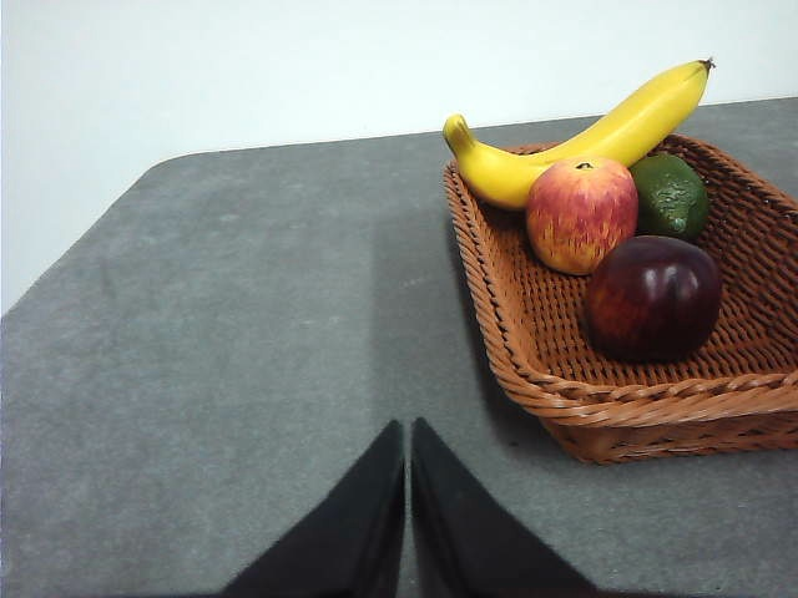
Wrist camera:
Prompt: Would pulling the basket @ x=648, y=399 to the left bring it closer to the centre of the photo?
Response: yes

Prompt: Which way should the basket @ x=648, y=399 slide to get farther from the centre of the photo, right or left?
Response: right

